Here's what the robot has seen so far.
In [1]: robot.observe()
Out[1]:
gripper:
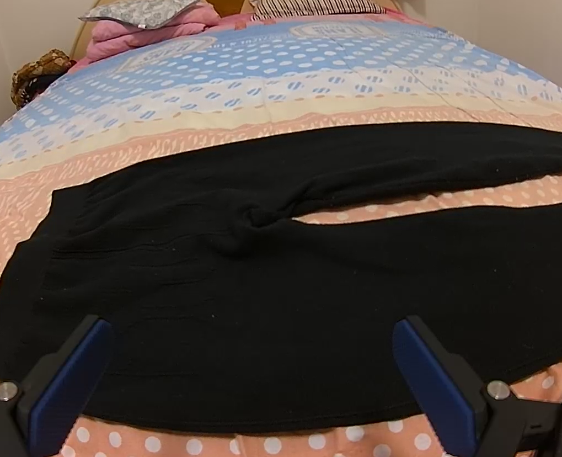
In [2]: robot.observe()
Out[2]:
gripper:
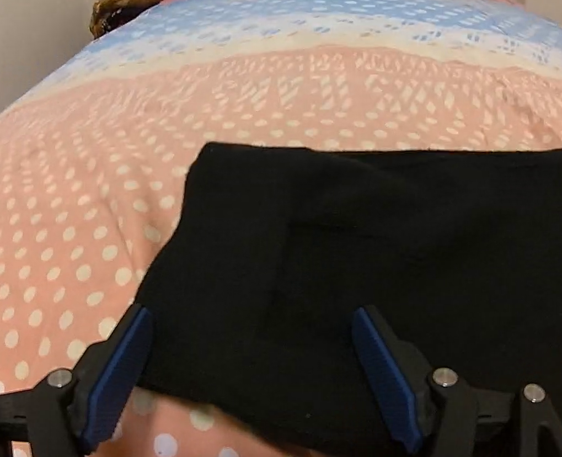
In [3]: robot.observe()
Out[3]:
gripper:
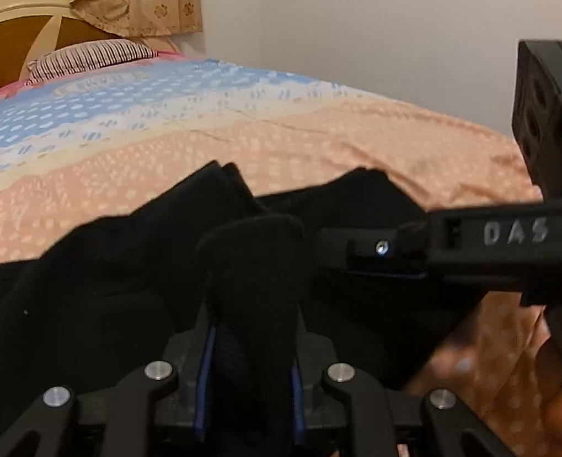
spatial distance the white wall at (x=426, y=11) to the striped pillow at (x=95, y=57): 57.5in
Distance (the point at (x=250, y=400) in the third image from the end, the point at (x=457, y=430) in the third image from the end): 4.5in
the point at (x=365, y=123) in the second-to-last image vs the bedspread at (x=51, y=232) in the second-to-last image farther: The point at (x=365, y=123) in the second-to-last image
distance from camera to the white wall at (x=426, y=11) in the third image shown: 44.6in
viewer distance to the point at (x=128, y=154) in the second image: 8.7in
